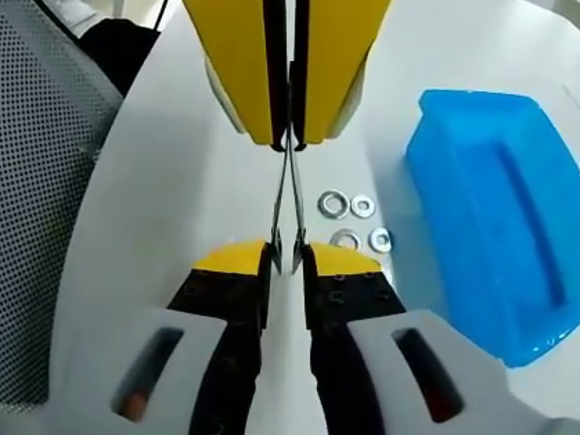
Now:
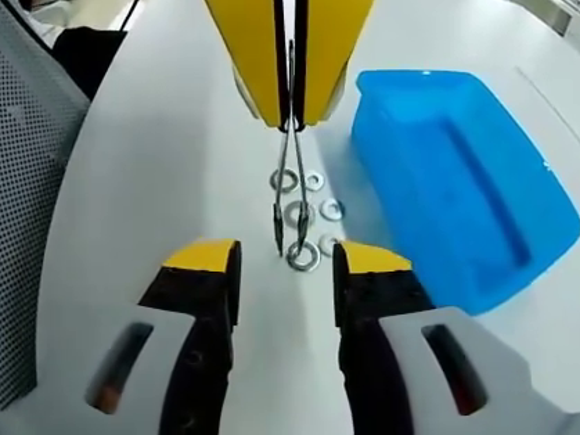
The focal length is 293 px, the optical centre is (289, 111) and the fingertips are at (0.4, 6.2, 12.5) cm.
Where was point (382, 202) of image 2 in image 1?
[434, 235]
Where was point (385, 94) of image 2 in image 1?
[447, 116]
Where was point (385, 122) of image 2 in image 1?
[443, 145]
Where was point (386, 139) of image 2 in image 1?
[442, 164]
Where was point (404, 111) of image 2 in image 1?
[463, 134]
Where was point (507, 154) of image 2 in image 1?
[559, 189]
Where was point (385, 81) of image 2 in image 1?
[448, 101]
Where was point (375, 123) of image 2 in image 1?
[433, 146]
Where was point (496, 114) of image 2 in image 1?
[550, 141]
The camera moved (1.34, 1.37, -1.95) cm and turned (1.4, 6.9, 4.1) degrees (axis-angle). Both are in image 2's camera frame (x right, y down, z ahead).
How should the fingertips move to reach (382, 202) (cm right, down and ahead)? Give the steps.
Same point in image 1: (434, 235)
Lens distortion: too large to triangulate
Depth ≈ 17.6 cm
Right of the camera ≈ 6.0 cm
Down from the camera ≈ 5.9 cm
From the fingertips = (right, down, depth) - fingertips = (6.0, 5.9, 17.6) - (0.4, 6.2, 12.5) = (5.6, -0.3, 5.1) cm
Between the fingers? no
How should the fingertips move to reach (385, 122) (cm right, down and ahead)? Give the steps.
Same point in image 1: (443, 145)
Lens distortion: too large to triangulate
Depth ≈ 16.7 cm
Right of the camera = (x - centre x) * depth / focal length = (385 - 289) * 16.7 / 293 = 5.5 cm
Down from the camera = (y - centre y) * depth / focal length = (122 - 111) * 16.7 / 293 = 0.6 cm
From the fingertips = (right, down, depth) - fingertips = (5.5, 0.6, 16.7) - (0.4, 6.2, 12.5) = (5.1, -5.6, 4.2) cm
Between the fingers? no
